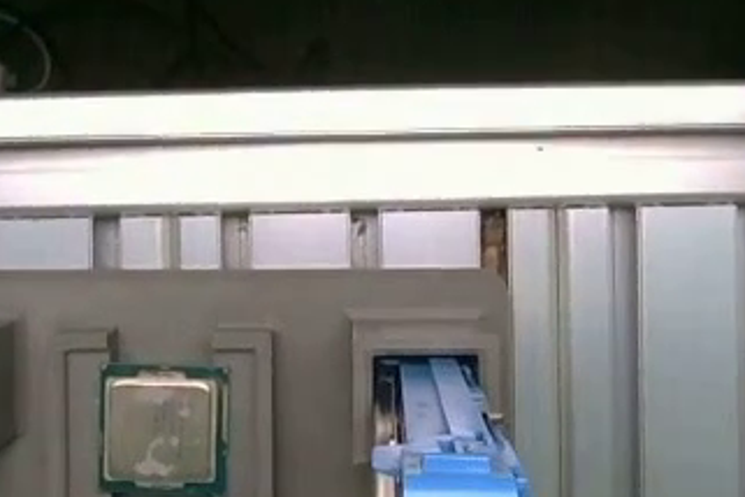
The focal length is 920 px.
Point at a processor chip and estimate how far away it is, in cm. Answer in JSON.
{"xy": [163, 416], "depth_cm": 25.9}
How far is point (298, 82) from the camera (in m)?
1.086
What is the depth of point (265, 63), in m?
1.085
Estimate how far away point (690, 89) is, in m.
0.279
